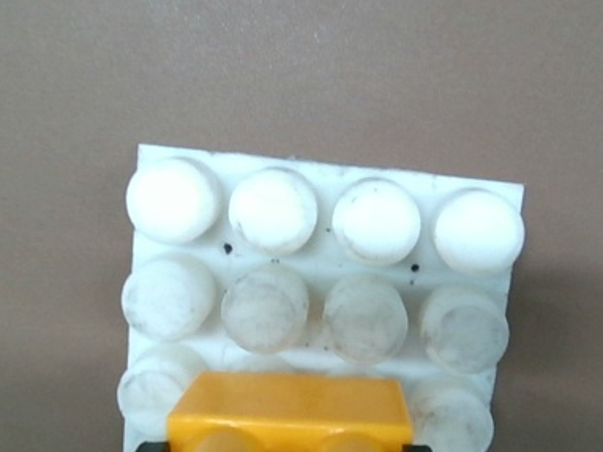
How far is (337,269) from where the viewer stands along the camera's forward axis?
0.201m

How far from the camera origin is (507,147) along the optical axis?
199 millimetres

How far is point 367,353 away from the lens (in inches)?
7.45

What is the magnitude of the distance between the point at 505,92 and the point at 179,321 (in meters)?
0.127

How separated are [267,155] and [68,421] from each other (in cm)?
12.1

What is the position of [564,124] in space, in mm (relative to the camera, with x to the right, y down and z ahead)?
(86, -33, 196)

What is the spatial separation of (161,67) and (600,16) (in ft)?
0.464

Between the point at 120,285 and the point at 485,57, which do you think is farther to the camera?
the point at 120,285

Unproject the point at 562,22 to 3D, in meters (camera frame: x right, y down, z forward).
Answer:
(0.083, -0.064, 0.192)

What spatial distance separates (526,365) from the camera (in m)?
0.209

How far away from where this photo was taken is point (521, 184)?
0.655 ft

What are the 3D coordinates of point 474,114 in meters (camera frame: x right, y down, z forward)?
(0.056, -0.036, 0.198)

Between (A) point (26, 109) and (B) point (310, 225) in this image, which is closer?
(B) point (310, 225)

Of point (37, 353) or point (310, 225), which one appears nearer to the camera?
point (310, 225)

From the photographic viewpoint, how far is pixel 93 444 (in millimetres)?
224

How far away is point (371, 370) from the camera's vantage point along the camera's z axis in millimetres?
203

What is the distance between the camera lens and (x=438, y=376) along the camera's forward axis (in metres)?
0.201

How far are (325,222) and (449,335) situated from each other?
0.173ft

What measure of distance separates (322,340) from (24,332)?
10.7 centimetres

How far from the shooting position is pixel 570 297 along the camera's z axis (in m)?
0.204

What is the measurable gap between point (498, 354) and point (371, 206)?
6.2cm
